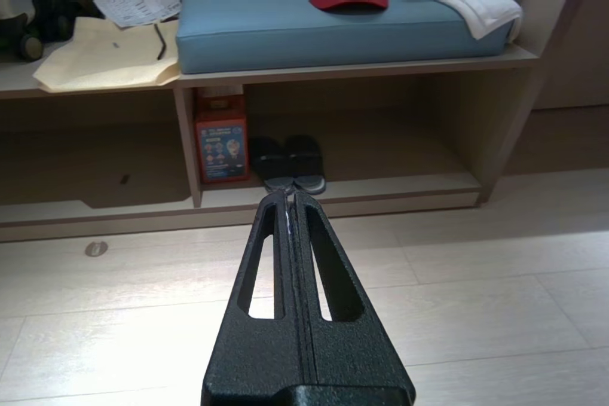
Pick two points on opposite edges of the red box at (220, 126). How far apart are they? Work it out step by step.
Real size ≈ 23.0 cm
Opposite edges: (219, 97), (224, 181)
Apparent size = √((224 − 219)² + (181 − 97)²) = 84 px
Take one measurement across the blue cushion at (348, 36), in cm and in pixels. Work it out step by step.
Real size ≈ 70.1 cm
Opposite edges: (177, 36), (507, 36)
Apparent size = 507 − 177 = 330 px
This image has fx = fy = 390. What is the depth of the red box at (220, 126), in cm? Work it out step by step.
Depth = focal length × real size / apparent size = 390 × 23.0 / 84 = 106.8 cm
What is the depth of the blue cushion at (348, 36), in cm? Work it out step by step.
Depth = focal length × real size / apparent size = 390 × 70.1 / 330 = 82.8 cm
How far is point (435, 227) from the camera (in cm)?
106.9
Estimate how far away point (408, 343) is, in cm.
81.7
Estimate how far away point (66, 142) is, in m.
1.30
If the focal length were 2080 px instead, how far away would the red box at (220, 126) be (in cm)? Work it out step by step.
Depth = focal length × real size / apparent size = 2080 × 23.0 / 84 = 569.5 cm
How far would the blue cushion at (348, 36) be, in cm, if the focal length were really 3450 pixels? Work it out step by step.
Depth = focal length × real size / apparent size = 3450 × 70.1 / 330 = 732.9 cm
